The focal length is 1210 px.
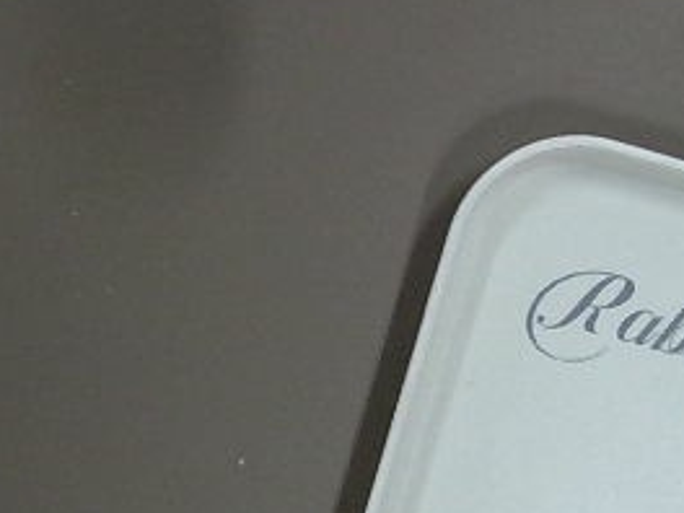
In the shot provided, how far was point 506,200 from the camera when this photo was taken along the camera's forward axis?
327mm

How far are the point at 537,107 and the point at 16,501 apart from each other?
7.17 inches

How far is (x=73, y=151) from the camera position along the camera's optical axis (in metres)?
0.328

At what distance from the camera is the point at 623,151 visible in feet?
1.043

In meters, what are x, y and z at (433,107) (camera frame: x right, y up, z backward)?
(0.025, 0.041, -0.326)

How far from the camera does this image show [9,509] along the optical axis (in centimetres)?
34.5

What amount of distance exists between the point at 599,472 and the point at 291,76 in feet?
0.465

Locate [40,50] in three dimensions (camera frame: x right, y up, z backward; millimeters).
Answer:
(-80, 55, -323)

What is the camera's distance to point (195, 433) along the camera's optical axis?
0.342 metres

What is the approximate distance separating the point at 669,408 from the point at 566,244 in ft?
0.185

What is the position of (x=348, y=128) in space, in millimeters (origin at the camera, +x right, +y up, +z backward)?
(2, 35, -327)

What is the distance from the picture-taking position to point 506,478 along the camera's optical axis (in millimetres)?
343

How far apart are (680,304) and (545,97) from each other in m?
0.070

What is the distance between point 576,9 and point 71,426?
7.11 inches

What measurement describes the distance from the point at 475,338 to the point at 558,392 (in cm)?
2.9

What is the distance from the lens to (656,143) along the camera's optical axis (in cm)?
32.8

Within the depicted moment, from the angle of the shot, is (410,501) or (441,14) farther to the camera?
(410,501)

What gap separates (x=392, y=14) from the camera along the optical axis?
1.055 feet

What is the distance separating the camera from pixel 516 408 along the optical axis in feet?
1.114
